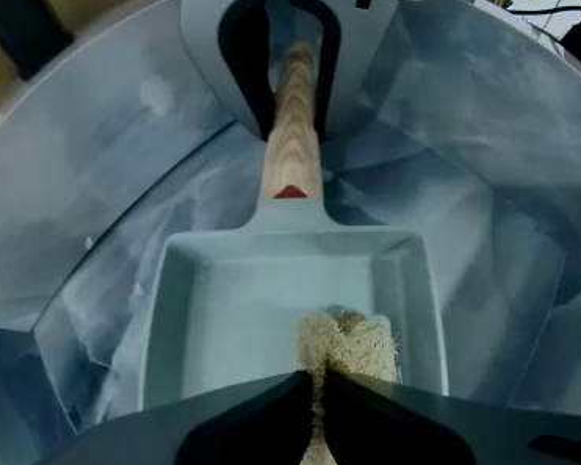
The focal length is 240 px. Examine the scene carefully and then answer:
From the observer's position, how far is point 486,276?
0.140 metres

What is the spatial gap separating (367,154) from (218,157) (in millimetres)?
137

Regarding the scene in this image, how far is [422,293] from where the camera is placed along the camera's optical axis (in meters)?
0.119

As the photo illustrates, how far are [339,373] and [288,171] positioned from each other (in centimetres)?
11.5

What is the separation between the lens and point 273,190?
145 millimetres

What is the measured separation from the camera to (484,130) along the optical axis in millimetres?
147

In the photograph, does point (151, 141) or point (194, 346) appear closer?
point (194, 346)

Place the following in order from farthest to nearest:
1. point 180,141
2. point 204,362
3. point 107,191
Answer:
point 180,141 > point 107,191 > point 204,362

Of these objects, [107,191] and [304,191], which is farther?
[107,191]

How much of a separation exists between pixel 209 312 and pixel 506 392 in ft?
0.708

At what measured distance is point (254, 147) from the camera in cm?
22.1

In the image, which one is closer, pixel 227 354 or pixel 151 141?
pixel 227 354

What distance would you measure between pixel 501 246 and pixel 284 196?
0.175m

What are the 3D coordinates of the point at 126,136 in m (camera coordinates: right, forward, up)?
(-0.128, 0.163, 0.076)

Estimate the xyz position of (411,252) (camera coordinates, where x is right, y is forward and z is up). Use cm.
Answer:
(7.5, 13.5, -1.2)

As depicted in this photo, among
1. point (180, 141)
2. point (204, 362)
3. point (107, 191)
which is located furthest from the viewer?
point (180, 141)

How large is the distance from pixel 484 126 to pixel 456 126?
24 millimetres

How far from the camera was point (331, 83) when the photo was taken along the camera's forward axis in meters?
0.122

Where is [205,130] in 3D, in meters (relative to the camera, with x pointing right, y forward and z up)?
(-0.082, 0.218, 0.098)

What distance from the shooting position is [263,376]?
0.428ft

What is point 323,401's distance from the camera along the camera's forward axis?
9.3 cm

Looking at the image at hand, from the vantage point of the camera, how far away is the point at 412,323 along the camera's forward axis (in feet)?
0.409

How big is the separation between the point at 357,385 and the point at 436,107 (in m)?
0.212
